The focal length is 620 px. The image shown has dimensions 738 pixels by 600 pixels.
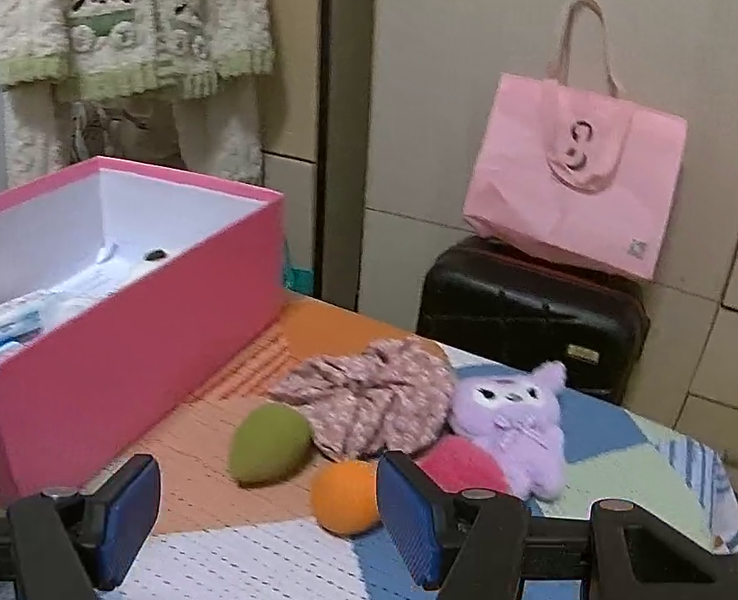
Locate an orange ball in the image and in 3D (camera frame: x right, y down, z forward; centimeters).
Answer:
(344, 496), at (-1.1, 10.3, 32.2)

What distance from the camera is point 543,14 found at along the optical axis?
3.108 feet

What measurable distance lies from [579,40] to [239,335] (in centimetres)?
79.4

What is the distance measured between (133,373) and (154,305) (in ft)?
0.142

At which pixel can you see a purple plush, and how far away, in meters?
[513,425], 0.379 meters

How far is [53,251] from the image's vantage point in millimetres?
521

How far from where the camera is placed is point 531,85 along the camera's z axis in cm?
95.7

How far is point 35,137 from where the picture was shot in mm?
986

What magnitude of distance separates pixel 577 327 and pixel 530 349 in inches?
3.26

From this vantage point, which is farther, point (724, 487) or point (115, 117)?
point (115, 117)

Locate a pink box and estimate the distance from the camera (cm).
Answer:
[125,365], 34.8 cm

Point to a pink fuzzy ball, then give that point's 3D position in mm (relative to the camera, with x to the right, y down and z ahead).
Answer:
[460, 466], at (52, 89, 333)

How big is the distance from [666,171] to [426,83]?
452mm

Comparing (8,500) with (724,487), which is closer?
(8,500)

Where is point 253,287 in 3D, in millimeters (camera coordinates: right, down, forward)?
(-88, -10, 474)

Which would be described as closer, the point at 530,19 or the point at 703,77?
the point at 703,77

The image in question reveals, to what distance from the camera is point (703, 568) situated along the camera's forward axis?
2.88 inches

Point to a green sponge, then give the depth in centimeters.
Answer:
[268, 443], 35.3 centimeters

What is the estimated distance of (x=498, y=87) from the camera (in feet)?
3.209

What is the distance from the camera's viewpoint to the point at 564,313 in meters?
0.910

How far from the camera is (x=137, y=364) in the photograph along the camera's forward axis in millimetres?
359

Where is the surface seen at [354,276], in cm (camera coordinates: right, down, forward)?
(-3.1, -5.2, 138.3)
